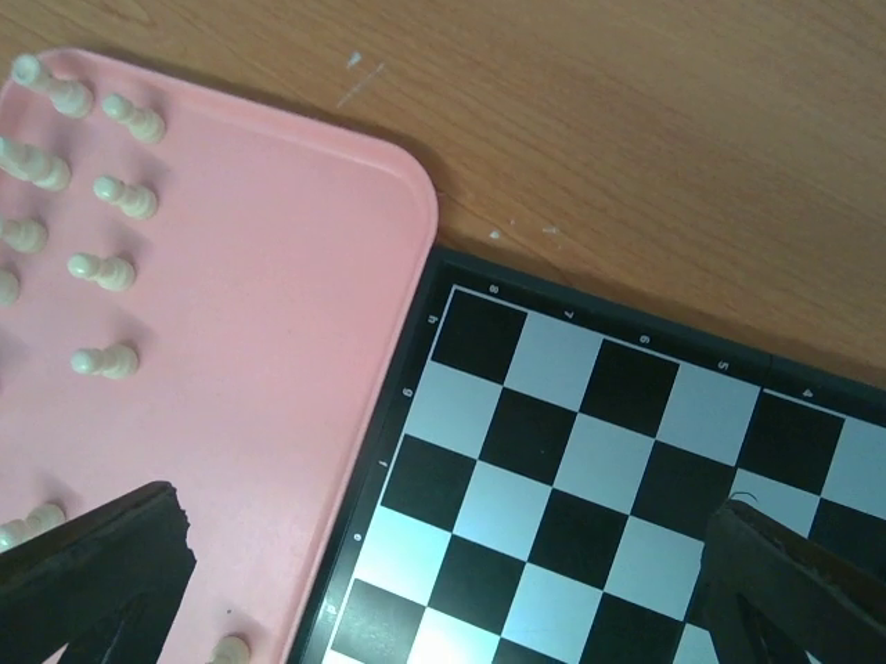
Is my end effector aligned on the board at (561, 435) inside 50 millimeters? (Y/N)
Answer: N
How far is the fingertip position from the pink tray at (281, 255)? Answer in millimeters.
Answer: 184
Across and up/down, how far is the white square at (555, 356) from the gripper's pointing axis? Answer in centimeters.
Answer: right 4.2 and down 3.2
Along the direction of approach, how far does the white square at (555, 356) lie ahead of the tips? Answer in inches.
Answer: 4.8
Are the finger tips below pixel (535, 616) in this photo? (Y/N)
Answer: N
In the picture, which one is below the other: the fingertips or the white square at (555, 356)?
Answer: the fingertips
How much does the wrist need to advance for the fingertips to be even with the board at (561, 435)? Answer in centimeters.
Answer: 10.7
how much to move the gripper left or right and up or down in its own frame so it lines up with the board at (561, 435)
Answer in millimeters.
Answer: right 44 and down 60
